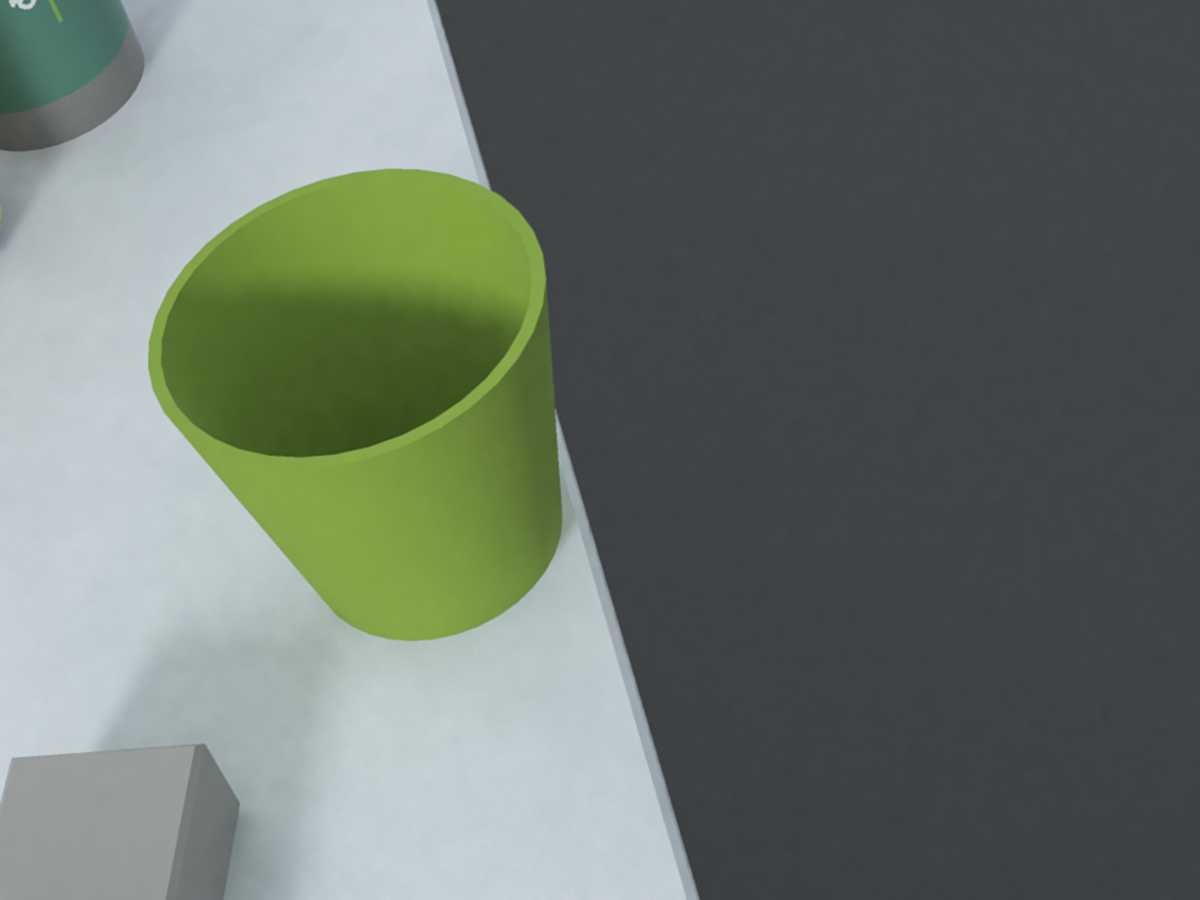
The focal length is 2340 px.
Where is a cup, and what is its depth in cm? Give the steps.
Position in the image: (368, 363)
Edge pixels: (254, 209), (551, 560)
Apparent span = sqrt((551 - 254)^2 + (560 - 209)^2) = 460 px
True span: about 10.6 cm
Distance from the camera = focal length * true span / apparent span = 2340 * 10.6 / 460 = 53.9 cm
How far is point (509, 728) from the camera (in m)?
0.524
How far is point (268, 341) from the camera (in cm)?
54.7
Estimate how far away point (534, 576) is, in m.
0.546
